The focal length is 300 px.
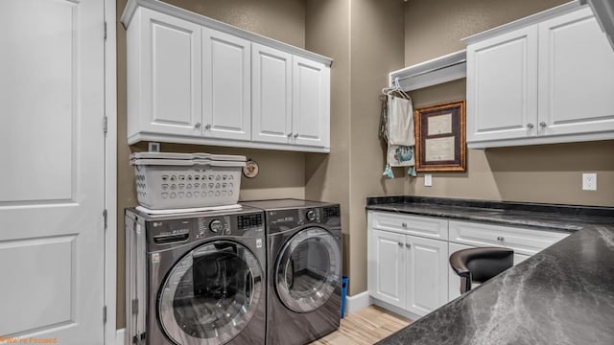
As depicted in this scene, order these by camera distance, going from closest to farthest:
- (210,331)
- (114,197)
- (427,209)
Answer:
(210,331)
(114,197)
(427,209)

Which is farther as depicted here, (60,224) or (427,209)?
(427,209)

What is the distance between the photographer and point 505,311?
0.54 metres

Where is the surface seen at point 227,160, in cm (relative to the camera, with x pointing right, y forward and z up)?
(-55, 208, 8)

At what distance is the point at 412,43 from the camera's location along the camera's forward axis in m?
3.23

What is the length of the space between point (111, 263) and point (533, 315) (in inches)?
95.6

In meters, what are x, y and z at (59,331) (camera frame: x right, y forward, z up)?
(-1.60, 1.95, -1.03)

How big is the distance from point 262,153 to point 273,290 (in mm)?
1309

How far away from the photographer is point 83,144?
6.75ft

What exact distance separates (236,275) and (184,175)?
0.72 meters

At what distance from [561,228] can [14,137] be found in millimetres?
3309

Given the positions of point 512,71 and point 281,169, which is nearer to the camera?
point 512,71

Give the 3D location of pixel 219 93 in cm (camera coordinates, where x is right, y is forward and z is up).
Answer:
(-65, 224, 59)

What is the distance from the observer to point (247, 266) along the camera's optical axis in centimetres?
193

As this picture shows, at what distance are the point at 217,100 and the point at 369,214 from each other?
1683mm

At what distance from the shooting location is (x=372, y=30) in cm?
296

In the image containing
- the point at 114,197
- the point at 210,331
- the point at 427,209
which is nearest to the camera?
the point at 210,331

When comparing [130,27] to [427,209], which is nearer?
[130,27]

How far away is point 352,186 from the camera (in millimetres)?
2762

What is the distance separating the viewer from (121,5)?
2.21m

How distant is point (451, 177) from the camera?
2.92 meters

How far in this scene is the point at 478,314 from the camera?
530mm

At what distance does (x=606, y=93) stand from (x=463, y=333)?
2.24 metres
